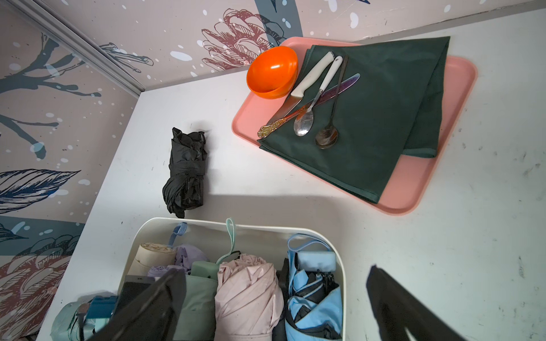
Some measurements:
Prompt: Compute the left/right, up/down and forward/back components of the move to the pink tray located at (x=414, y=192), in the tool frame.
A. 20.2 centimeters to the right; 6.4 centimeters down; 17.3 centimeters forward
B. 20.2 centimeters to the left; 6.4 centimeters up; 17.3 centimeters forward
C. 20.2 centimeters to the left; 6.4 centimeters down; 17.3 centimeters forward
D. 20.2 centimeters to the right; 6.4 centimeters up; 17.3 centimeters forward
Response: A

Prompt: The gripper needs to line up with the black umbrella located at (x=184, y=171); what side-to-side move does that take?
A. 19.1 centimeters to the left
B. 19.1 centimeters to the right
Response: A

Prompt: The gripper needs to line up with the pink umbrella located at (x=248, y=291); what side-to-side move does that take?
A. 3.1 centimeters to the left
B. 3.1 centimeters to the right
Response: A

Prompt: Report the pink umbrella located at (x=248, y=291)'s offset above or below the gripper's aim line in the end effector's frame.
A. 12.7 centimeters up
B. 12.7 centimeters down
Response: B

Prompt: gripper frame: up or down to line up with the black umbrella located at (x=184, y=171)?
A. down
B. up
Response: A

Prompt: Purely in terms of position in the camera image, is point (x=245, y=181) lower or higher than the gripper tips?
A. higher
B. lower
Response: A

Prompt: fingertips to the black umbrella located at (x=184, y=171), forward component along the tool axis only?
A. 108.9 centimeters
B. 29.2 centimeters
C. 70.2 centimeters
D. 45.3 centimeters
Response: B

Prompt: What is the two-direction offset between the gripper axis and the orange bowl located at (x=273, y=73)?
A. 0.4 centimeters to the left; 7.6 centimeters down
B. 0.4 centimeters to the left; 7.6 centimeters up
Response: B

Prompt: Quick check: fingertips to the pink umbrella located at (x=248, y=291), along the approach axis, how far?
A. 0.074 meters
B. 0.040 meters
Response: A

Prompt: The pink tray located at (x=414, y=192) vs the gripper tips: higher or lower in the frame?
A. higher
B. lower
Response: A

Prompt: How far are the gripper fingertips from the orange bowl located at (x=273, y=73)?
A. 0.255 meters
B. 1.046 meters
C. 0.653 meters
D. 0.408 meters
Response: D

